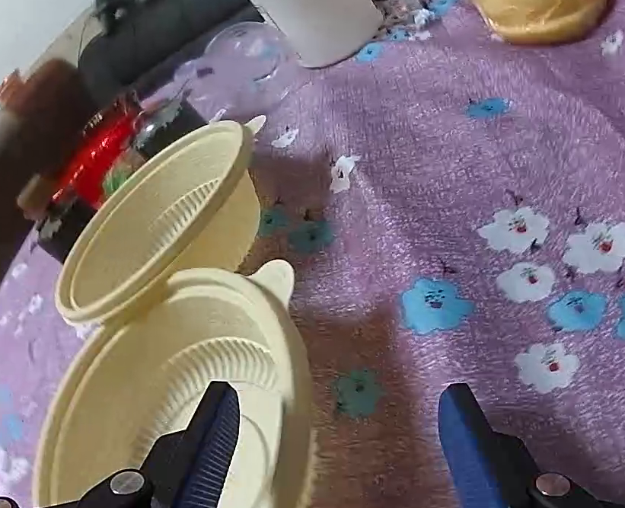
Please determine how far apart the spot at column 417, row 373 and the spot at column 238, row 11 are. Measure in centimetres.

approx. 135.6 cm

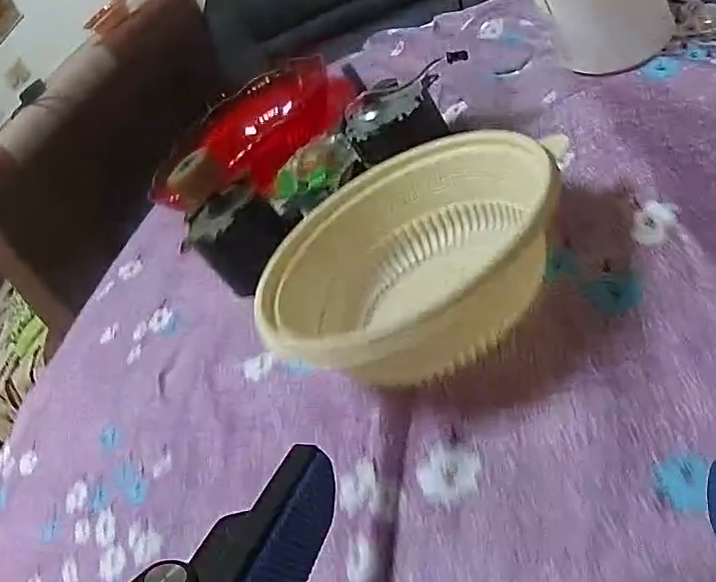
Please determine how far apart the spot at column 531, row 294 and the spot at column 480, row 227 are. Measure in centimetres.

approx. 6.8 cm

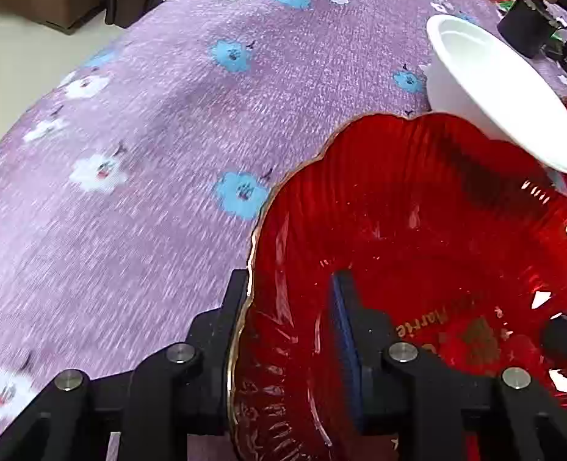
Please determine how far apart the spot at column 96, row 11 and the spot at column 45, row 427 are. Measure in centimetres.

approx. 152.5 cm

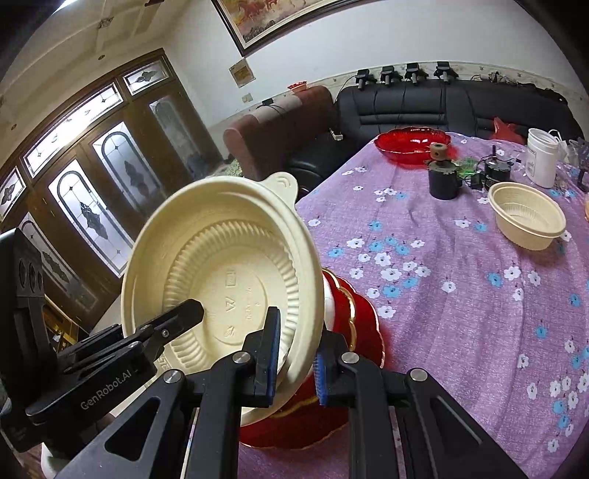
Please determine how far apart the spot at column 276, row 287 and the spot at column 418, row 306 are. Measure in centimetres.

approx. 17.7 cm

